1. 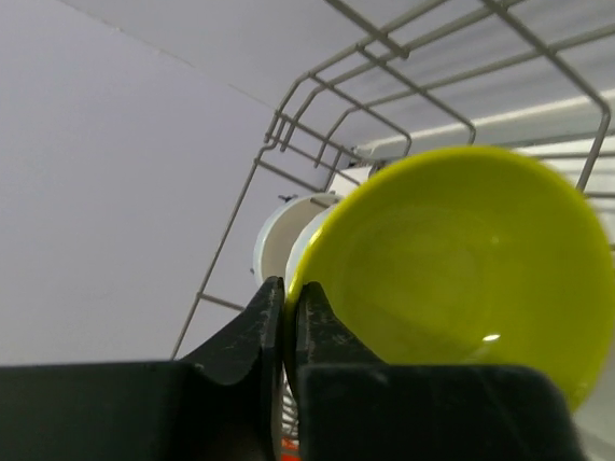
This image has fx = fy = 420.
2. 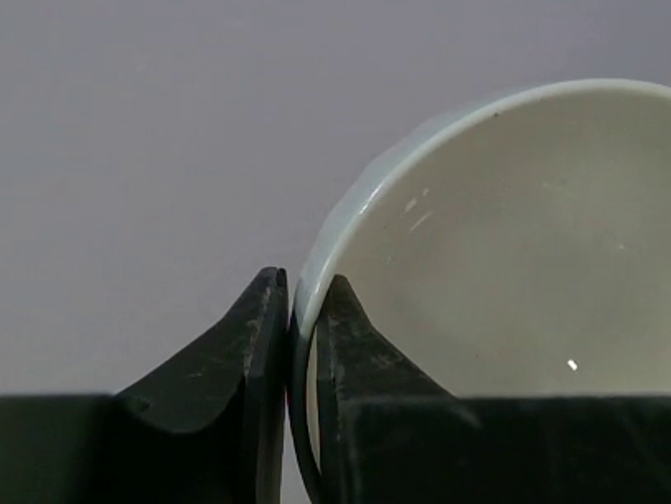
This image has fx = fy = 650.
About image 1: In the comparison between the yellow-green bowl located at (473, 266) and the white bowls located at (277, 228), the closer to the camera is the yellow-green bowl.
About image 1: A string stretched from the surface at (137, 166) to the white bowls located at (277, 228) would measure 29.9 centimetres.
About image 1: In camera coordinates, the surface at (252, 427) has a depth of 6.3 centimetres.
